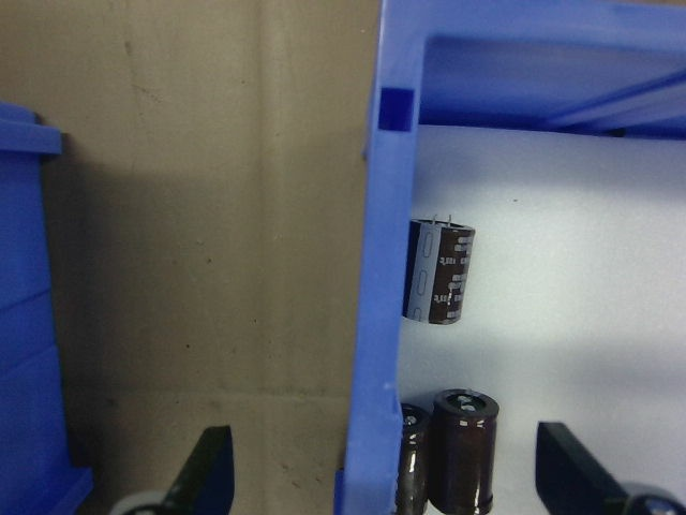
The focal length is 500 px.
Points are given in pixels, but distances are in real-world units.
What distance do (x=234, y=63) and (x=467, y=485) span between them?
0.763ft

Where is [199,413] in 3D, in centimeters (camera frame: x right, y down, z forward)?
(-8.4, 8.9, 28.2)

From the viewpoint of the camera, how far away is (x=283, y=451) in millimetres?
285

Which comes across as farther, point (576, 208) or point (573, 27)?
point (576, 208)

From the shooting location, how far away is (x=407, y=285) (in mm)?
210

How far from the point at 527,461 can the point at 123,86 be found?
0.955ft

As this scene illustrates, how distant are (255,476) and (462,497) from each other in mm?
124

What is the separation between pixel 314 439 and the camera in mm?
284

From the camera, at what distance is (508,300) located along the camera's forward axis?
248 millimetres

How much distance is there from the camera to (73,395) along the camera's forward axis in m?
0.281

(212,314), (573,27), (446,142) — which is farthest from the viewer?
(212,314)

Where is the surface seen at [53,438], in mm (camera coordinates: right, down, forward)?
(-157, 97, 264)

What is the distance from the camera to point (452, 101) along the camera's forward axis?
7.65 inches

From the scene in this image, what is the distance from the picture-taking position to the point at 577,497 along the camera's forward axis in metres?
0.120

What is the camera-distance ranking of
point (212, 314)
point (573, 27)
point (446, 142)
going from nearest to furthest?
point (573, 27) → point (446, 142) → point (212, 314)

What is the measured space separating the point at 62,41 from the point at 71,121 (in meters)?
0.040

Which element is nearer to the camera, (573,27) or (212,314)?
(573,27)

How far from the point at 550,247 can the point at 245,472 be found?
210 mm

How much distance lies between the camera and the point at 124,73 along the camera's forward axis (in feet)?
0.831

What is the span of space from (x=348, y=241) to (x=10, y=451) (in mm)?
188

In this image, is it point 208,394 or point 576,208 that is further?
point 208,394

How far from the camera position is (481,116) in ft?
0.727

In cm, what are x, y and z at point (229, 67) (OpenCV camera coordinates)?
(-6.0, -9.6, 25.2)
